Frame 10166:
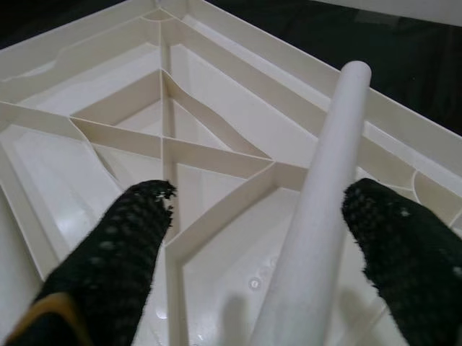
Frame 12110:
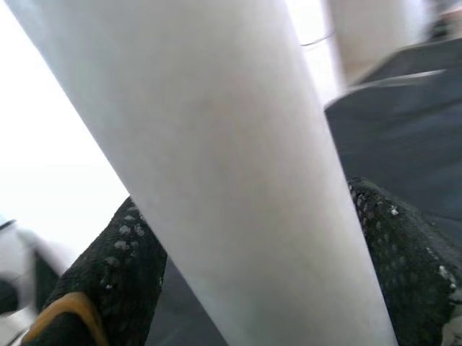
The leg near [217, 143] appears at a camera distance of 5.1 centimetres.
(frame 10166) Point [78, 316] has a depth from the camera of 5.3 centimetres.
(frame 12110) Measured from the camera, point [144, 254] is 6.6 centimetres away.
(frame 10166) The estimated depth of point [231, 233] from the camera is 19.8 centimetres.
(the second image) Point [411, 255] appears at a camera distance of 6.1 centimetres.
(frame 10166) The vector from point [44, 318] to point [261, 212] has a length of 16.3 centimetres.
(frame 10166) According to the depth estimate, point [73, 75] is 28.5 centimetres from the camera.
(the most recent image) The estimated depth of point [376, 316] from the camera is 6.1 centimetres.
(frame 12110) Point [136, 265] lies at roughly 6.4 centimetres from the camera.
